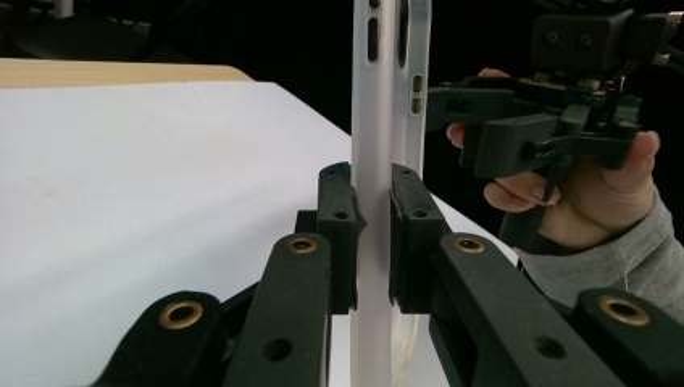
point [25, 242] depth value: 21.9 cm
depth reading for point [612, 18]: 19.3 cm
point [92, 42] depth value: 87.6 cm
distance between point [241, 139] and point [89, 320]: 26.9 cm
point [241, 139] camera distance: 42.9 cm
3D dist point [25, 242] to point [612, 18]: 37.5 cm
